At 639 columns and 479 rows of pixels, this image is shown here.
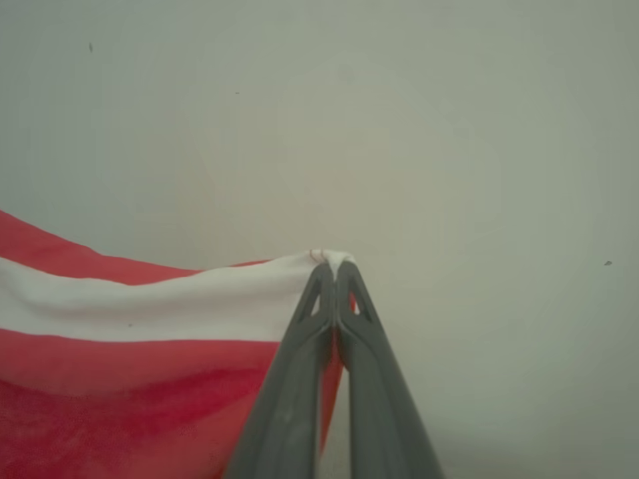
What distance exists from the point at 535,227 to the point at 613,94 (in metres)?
0.149

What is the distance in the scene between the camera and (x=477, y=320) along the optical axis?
14.14 inches

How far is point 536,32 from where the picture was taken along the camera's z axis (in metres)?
0.298

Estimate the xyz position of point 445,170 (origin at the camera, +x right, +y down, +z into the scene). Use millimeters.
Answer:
(129, -71, 328)

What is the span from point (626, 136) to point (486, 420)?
0.369 m

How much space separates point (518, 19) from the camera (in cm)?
29.7

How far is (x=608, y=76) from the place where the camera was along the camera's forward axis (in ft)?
0.965

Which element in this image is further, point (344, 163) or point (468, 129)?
point (344, 163)

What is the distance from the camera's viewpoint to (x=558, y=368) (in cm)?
35.2

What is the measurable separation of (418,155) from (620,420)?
416mm

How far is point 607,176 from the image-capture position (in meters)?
0.292

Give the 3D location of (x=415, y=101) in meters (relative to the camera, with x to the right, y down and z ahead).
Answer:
(0.097, -0.139, 0.330)

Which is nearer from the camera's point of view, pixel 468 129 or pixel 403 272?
pixel 468 129

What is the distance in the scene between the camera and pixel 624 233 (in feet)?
0.974

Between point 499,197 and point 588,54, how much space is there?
157mm

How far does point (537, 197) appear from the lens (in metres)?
0.310

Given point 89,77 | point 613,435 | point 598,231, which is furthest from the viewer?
point 89,77

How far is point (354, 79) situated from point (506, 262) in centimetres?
24.9

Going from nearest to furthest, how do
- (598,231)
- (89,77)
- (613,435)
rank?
(598,231), (613,435), (89,77)

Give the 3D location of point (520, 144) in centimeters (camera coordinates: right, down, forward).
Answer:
(19.8, -9.5, 31.0)

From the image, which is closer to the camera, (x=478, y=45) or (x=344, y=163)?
(x=478, y=45)

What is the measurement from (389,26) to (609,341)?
409mm

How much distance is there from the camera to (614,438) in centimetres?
35.5
